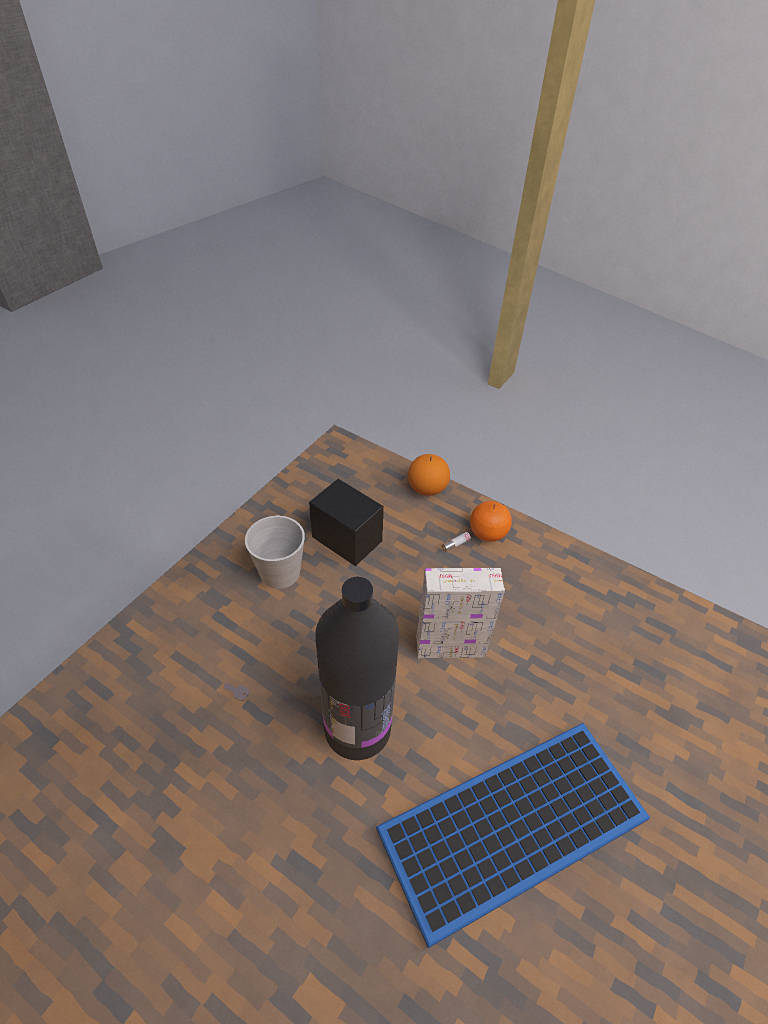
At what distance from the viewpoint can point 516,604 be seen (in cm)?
97.2

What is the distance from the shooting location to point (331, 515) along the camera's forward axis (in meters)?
0.97

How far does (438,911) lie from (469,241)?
313.0 centimetres

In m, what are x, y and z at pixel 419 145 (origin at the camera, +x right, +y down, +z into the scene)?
(0.178, -1.835, 3.173)

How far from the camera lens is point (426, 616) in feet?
2.70

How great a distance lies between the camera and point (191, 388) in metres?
2.33

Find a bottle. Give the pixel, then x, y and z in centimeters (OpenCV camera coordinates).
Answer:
(357, 671), at (-2.6, 15.9, 63.3)

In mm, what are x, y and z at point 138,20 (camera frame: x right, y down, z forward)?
(-1012, -2027, 2613)

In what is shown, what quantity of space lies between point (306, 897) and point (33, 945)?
286 millimetres

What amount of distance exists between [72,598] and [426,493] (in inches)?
44.36

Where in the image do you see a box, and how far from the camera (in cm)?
(458, 611), 81.8 cm

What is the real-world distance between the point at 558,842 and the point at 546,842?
0.046ft

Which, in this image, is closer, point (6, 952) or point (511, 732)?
point (6, 952)

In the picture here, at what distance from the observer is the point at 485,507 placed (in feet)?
3.36

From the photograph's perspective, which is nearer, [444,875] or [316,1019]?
[316,1019]

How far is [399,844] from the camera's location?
725 mm

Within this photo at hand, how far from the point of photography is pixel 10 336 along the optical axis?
8.284 feet

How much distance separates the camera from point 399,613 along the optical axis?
3.133 ft
